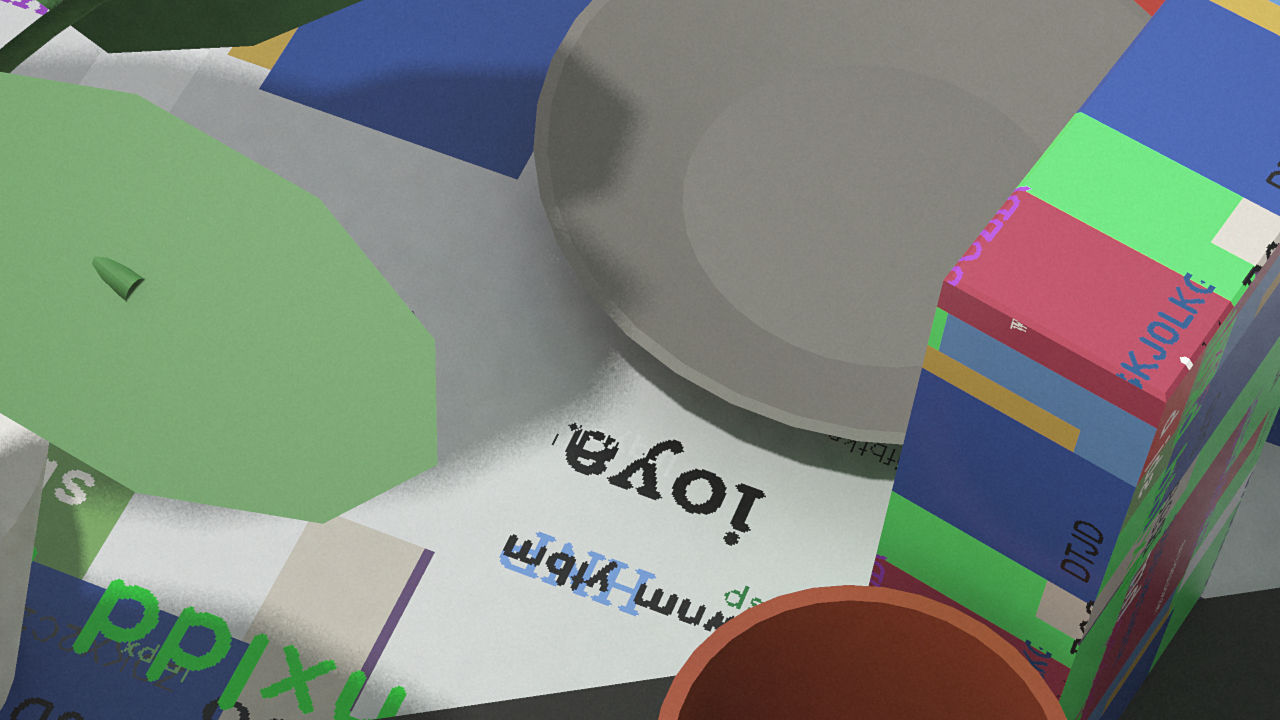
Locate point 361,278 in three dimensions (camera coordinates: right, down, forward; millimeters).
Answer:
(-38, -11, 415)

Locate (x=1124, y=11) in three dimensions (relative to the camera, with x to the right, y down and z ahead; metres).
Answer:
(0.112, -0.080, 0.705)

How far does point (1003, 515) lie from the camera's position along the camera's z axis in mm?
488

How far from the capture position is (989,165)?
69.9 cm

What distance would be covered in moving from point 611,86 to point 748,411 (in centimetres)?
8.4

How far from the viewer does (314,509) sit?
40.9 centimetres

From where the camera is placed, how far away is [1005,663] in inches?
19.48

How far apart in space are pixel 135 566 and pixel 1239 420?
227 millimetres

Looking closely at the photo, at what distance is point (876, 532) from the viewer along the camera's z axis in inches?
25.25

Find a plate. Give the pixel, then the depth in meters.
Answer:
(802,177), 0.693 meters

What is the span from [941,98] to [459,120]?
11.2cm

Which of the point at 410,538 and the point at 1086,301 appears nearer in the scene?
the point at 1086,301

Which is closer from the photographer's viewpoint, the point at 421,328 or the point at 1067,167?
the point at 421,328

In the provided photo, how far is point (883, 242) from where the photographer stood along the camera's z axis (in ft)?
2.241

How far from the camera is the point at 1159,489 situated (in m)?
0.489

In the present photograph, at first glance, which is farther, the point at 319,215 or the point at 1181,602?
the point at 1181,602

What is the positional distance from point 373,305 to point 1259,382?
0.188 m

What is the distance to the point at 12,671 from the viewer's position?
0.598 metres
